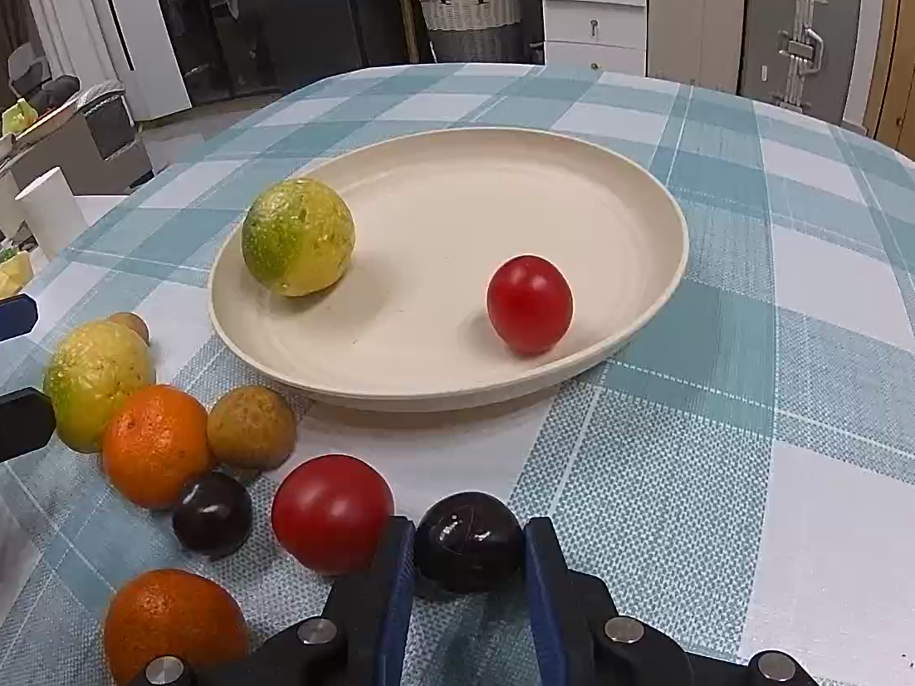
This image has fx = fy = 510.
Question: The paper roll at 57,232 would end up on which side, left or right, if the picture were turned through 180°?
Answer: right

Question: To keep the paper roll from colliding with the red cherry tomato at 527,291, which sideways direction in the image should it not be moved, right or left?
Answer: right

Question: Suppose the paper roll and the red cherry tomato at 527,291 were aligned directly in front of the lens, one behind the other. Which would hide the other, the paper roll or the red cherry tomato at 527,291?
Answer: the red cherry tomato

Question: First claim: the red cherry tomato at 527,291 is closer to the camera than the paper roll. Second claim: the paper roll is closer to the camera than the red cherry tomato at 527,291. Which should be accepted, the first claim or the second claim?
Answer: the first claim

